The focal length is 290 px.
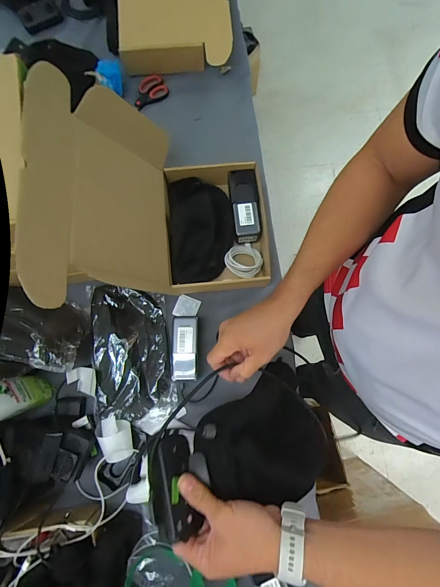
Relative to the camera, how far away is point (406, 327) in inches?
10.67

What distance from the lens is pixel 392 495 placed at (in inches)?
36.00

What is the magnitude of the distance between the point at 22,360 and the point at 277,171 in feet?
4.621

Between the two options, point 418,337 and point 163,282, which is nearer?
point 418,337

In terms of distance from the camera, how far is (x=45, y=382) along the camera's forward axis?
60.2cm

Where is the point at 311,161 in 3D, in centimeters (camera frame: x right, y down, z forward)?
(47.0, -67.7, 150.7)

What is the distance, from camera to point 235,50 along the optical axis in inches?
28.81

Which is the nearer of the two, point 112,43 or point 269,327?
point 269,327

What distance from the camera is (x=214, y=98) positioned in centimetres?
76.0

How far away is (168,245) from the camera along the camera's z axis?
0.596m

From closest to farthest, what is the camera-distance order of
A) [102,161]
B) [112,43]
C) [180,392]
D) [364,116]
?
[102,161], [180,392], [112,43], [364,116]

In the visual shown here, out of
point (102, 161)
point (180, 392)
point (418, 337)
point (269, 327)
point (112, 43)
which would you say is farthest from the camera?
point (112, 43)

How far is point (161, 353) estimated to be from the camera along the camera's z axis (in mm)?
611

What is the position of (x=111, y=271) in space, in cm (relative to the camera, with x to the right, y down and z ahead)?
(-17.4, -3.5, 47.1)

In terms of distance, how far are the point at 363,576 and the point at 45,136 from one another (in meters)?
0.650

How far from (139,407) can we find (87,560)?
0.240m

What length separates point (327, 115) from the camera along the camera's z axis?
150.2 cm

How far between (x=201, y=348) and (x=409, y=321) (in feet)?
1.411

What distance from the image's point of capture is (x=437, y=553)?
0.273 meters

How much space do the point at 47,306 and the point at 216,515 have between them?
320 millimetres

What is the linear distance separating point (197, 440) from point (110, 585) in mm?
347

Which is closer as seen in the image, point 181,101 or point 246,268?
point 246,268

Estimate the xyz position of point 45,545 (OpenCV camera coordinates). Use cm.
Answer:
(-29.3, 42.3, 49.3)
